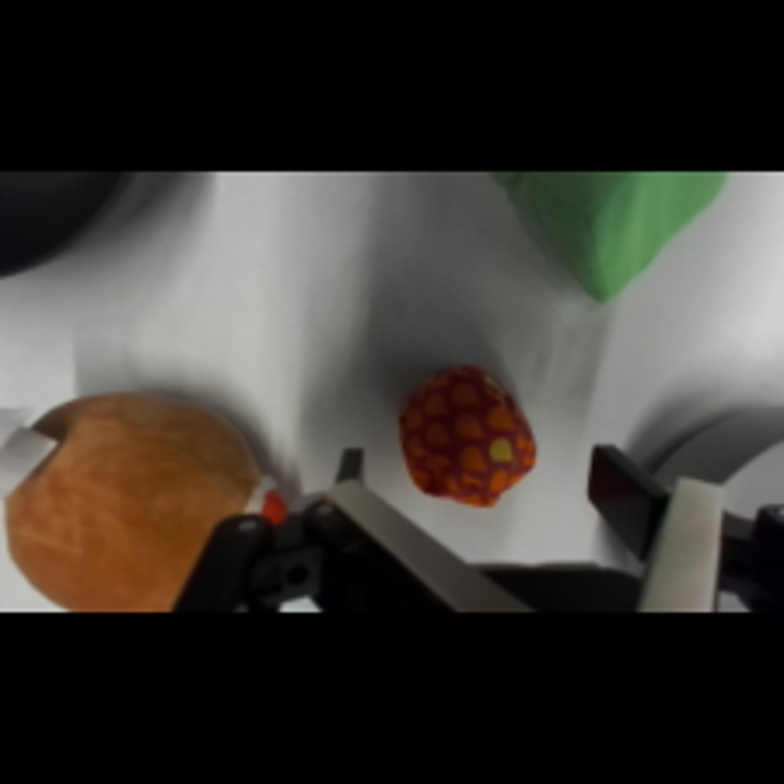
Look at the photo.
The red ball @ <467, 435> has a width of 0.06 metres.
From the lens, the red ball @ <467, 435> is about 0.19 metres away.
